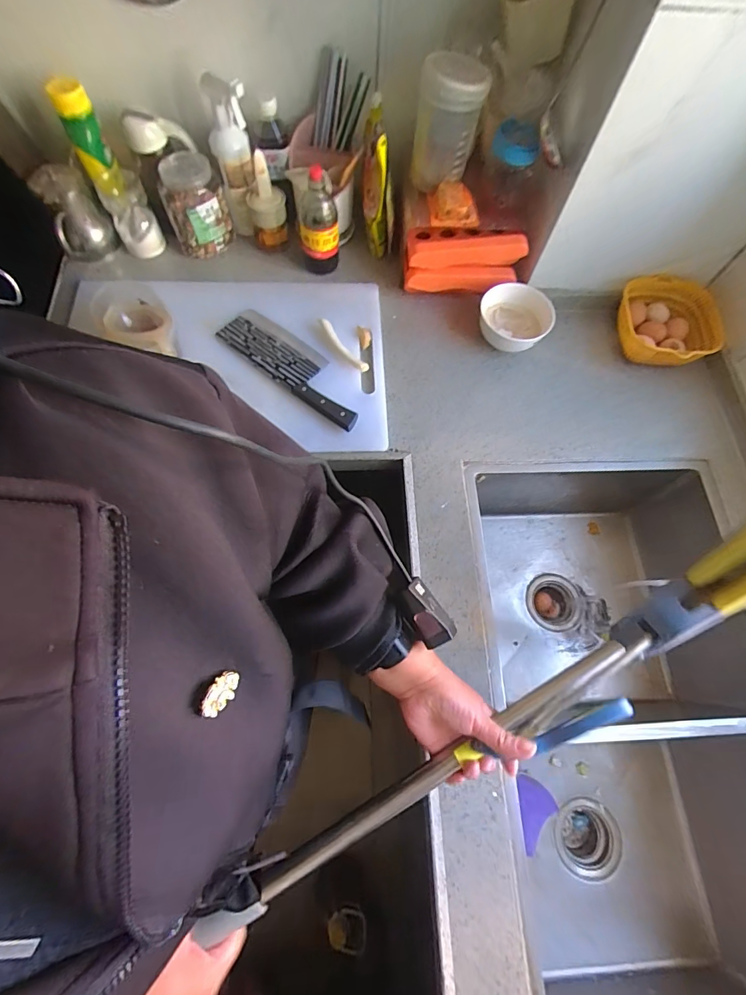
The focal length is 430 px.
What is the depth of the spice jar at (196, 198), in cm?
79.7
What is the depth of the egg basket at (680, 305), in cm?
77.5
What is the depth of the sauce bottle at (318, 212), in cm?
77.1
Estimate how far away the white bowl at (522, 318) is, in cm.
77.0
